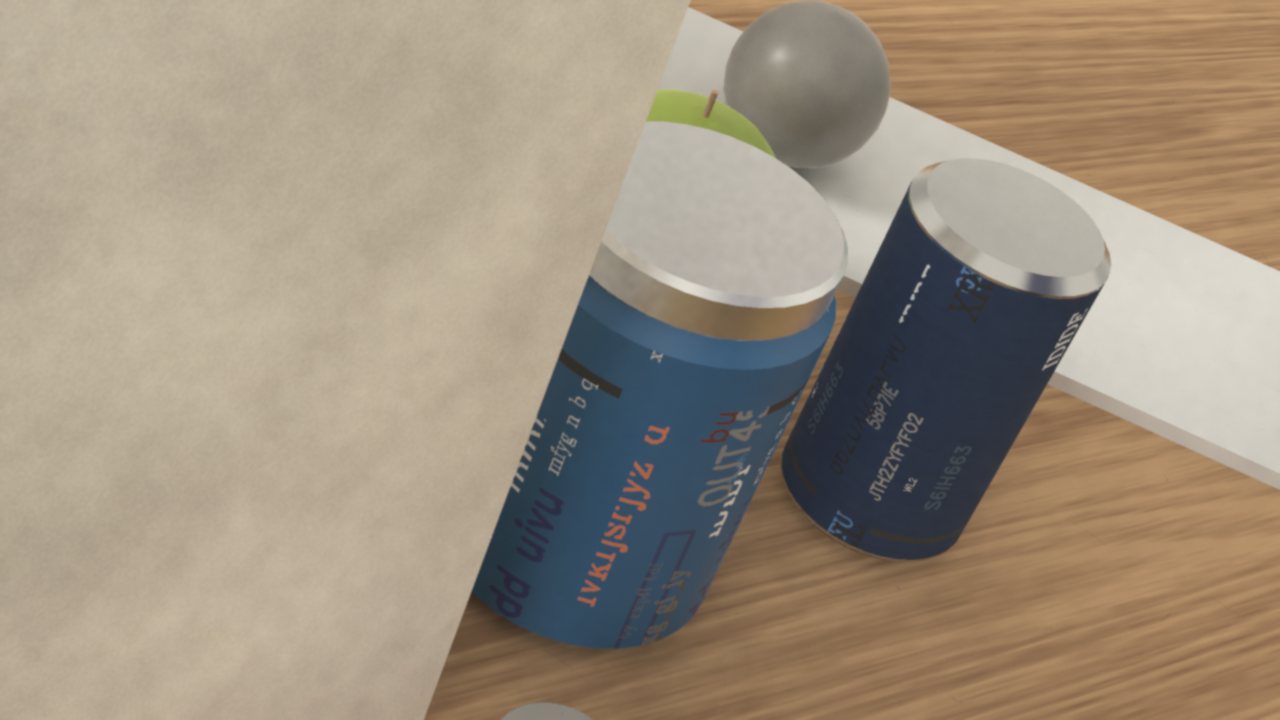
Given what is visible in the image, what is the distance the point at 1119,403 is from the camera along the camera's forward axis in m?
0.76

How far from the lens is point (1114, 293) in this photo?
821mm

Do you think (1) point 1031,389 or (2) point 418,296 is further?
(1) point 1031,389

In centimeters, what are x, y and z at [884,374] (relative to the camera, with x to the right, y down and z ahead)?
(7.5, 0.4, 61.8)

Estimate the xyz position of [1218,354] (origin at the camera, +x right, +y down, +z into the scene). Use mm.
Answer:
(233, -2, 810)

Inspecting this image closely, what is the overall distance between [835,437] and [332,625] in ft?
0.73

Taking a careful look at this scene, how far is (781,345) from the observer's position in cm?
52.5

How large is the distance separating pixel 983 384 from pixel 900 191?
0.24 metres

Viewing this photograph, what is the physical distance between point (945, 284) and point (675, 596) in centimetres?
12.2

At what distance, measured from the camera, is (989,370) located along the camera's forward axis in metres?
0.60

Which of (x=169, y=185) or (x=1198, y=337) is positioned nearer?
(x=169, y=185)

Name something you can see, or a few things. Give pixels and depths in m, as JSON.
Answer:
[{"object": "can", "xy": [942, 357], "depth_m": 0.604}]

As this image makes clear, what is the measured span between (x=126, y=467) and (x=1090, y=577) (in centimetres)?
40.8

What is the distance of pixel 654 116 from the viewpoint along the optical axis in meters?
0.69

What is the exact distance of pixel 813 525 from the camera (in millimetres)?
662

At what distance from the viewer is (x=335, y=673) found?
481mm

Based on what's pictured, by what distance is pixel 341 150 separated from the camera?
35.1cm

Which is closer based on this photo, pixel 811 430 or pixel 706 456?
pixel 706 456
